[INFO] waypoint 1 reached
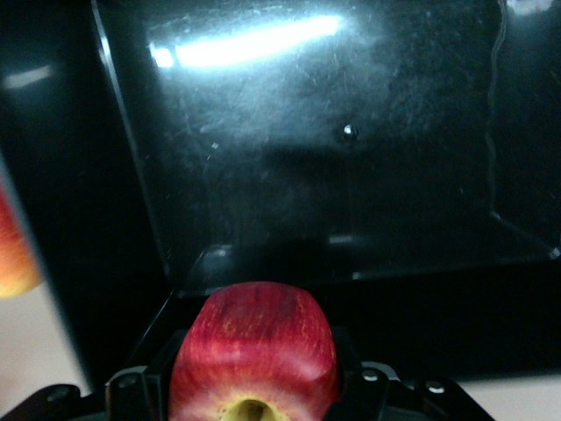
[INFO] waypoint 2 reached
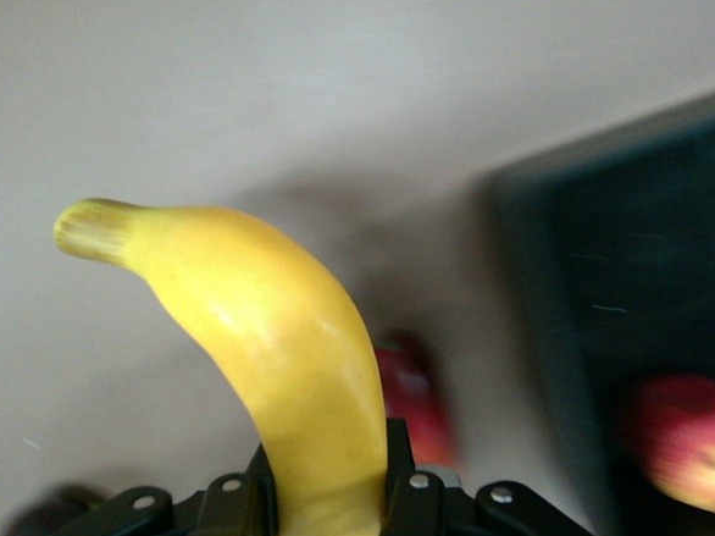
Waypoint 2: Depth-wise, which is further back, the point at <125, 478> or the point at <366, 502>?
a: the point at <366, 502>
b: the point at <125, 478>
b: the point at <125, 478>
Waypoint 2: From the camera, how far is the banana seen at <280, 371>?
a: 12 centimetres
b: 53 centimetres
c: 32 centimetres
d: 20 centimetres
a: 12 centimetres
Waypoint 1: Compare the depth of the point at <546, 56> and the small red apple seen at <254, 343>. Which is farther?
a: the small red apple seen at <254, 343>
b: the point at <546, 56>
b: the point at <546, 56>
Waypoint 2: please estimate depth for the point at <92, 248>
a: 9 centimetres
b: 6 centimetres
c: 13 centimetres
c: 13 centimetres
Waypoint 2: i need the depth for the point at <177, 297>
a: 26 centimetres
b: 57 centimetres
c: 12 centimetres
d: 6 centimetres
c: 12 centimetres
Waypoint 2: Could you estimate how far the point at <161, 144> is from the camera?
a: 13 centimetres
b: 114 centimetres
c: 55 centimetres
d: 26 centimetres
d: 26 centimetres
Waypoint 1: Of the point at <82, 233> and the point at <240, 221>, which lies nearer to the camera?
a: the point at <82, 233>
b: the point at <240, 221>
a: the point at <82, 233>
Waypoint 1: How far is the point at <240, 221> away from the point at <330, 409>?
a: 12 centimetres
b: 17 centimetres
b: 17 centimetres
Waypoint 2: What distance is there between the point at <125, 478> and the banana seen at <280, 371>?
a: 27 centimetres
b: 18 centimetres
a: 27 centimetres
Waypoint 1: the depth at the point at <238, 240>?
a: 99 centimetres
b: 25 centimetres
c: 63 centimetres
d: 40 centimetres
b: 25 centimetres
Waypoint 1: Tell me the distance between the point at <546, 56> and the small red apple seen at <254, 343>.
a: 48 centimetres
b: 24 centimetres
b: 24 centimetres
